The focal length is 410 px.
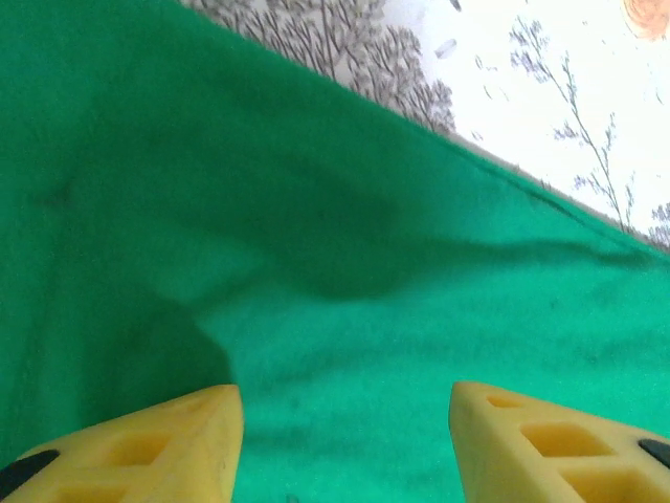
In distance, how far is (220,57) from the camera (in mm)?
84

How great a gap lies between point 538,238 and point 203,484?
12.0 cm

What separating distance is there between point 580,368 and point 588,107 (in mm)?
97

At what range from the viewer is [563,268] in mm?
144

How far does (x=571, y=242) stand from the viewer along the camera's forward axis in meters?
0.143

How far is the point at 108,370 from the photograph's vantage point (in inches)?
3.37

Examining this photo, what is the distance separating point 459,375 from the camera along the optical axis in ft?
0.424

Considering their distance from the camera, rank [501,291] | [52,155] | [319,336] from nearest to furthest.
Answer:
[52,155] < [319,336] < [501,291]

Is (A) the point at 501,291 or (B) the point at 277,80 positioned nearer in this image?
(B) the point at 277,80

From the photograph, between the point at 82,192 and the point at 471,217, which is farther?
the point at 471,217

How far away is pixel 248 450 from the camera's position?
0.334 feet

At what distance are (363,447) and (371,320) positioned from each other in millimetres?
38

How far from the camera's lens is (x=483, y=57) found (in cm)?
11.5

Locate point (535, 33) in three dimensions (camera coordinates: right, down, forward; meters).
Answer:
(0.059, -0.066, 0.122)

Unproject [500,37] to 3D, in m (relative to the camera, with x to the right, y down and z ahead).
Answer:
(0.047, -0.062, 0.116)

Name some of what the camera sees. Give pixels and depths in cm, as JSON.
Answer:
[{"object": "t-shirt", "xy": [315, 263], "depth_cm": 10.2}]

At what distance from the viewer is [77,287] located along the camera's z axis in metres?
0.080

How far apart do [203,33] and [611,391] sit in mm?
195
